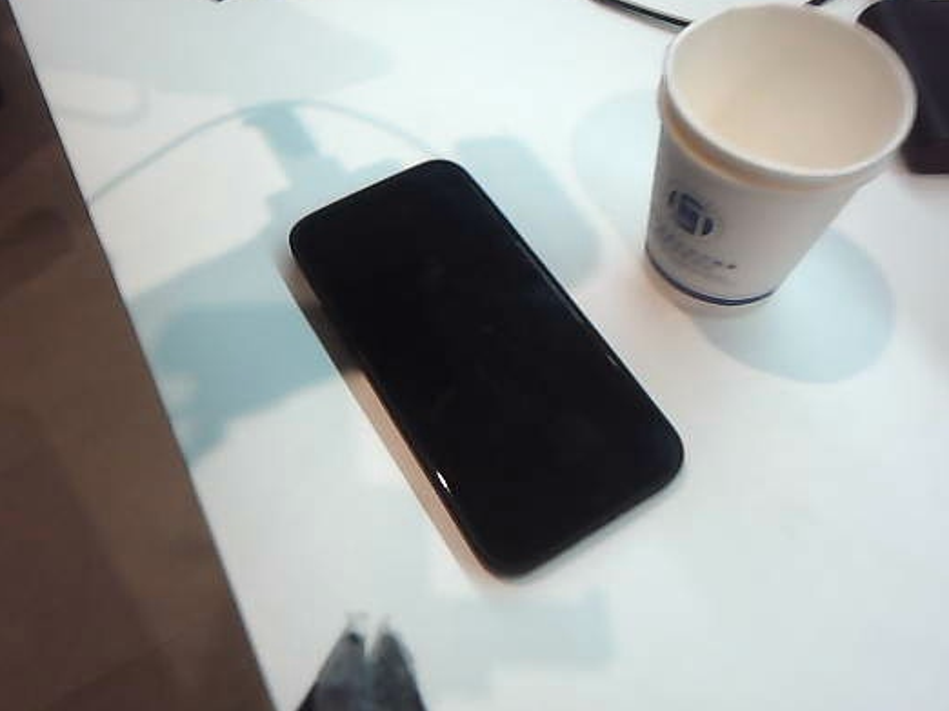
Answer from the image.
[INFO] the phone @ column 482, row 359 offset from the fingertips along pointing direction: 18.7 cm
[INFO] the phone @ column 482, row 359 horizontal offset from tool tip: 2.0 cm to the right
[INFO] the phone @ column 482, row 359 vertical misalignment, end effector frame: 8.8 cm down
